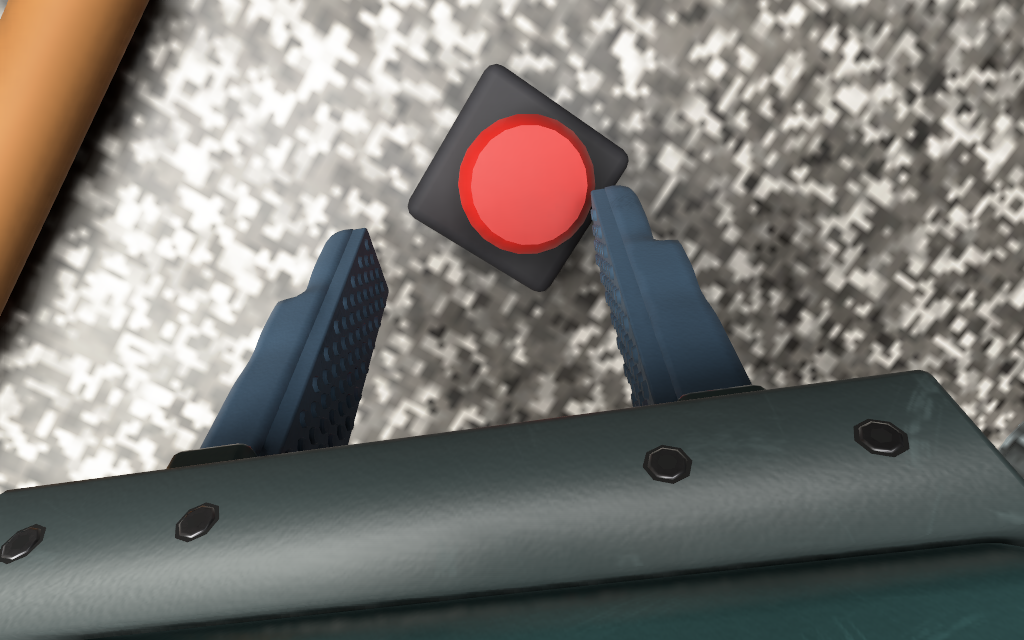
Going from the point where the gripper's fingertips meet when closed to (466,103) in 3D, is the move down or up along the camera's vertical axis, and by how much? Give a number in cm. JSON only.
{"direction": "up", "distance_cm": 4.1}

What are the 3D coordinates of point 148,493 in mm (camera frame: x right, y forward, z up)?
(-42, 68, -20)

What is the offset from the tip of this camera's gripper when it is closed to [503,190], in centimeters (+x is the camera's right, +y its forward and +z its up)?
(0.5, -0.1, 1.3)

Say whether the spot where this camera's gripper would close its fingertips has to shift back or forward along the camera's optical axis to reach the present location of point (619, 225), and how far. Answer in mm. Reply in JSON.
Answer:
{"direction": "back", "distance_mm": 26}

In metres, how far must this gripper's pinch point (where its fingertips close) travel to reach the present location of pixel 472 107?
0.042

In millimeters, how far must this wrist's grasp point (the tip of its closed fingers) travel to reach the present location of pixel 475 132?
37

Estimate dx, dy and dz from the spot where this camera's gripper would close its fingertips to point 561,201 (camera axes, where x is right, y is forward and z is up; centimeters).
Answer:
(2.0, 0.1, 1.1)

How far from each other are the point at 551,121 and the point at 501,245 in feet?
0.111

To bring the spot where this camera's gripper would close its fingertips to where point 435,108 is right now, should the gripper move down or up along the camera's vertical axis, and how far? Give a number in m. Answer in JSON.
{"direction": "up", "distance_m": 0.042}

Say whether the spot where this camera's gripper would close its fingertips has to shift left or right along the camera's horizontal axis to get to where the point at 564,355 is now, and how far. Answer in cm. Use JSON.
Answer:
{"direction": "right", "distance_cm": 2.5}

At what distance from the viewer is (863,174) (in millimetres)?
191

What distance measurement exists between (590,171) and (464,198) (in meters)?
0.034

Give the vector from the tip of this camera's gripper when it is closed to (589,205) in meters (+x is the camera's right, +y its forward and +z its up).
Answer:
(0.028, 0.005, 0.011)

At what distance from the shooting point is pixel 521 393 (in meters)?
0.198

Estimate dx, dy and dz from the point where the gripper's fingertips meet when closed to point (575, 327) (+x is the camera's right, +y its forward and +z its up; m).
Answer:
(0.028, 0.043, -0.022)

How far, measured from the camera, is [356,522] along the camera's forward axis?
0.060 meters

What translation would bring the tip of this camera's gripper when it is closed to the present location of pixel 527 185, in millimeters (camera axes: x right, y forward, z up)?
(11, -1, 15)

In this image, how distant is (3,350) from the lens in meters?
0.178

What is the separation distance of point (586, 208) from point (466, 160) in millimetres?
34

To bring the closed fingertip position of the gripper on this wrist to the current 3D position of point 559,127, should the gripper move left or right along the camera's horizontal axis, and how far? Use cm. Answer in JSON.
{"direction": "right", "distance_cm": 1.9}
